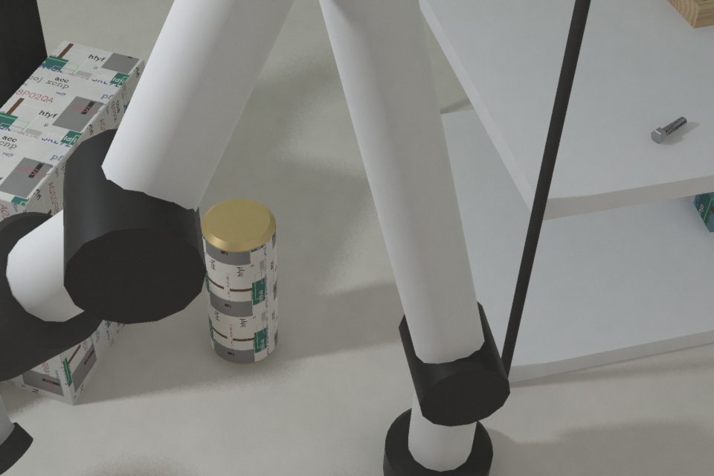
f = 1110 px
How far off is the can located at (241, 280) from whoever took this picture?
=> 79.0 cm.
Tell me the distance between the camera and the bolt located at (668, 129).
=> 77.1 cm from the camera.
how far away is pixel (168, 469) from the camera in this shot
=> Pixel (168, 469) sits about 79.4 cm away.
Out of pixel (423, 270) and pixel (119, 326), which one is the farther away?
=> Pixel (119, 326), I'd say.
